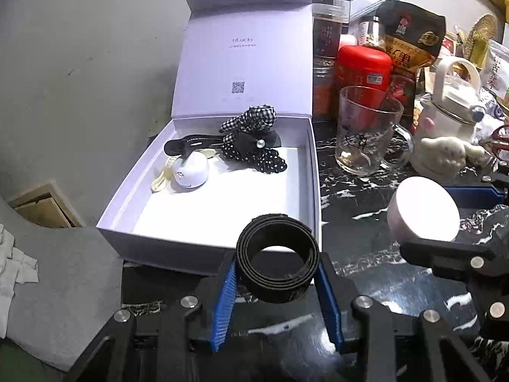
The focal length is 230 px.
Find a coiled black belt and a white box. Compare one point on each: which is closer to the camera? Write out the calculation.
Coiled black belt: at (268, 230), depth ≈ 12.2 cm
White box: at (247, 31), depth ≈ 31.5 cm
Comparison: 12.2 < 31.5
Closer to the camera: coiled black belt
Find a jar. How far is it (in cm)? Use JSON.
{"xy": [327, 16], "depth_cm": 30.4}
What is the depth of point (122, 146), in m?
0.52
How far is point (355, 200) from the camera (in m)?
0.29
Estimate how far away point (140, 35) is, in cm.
35.2
